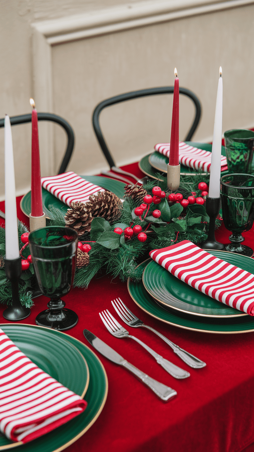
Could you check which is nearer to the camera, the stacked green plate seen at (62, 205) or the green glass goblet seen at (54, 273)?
the green glass goblet
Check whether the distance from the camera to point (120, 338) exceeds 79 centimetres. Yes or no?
yes
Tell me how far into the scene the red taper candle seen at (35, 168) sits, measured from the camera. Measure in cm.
about 106.8 centimetres
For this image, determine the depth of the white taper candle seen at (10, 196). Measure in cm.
about 101.2 centimetres
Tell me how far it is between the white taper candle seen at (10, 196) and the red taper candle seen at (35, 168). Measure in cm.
about 8.1 centimetres
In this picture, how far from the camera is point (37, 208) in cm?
about 110.0 centimetres
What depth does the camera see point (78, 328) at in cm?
about 106.0 centimetres
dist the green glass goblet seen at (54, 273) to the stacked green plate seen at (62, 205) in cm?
about 47.7 centimetres
